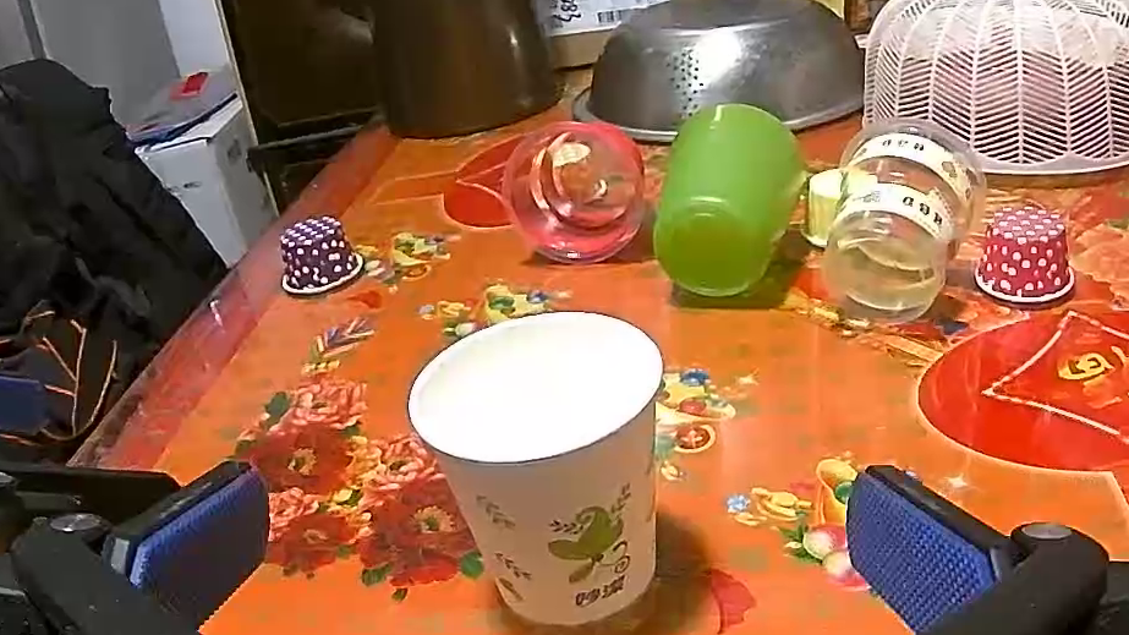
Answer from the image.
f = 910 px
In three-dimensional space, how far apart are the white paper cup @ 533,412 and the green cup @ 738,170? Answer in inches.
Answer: Straight line: 9 inches.
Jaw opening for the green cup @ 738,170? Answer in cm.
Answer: 6 centimeters wide.
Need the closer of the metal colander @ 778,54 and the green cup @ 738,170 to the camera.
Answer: I'd say the green cup.
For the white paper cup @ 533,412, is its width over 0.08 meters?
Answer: nope
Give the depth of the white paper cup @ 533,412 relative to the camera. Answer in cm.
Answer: About 25 centimeters from the camera.
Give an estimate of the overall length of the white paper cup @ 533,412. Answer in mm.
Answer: 95 millimeters, roughly.
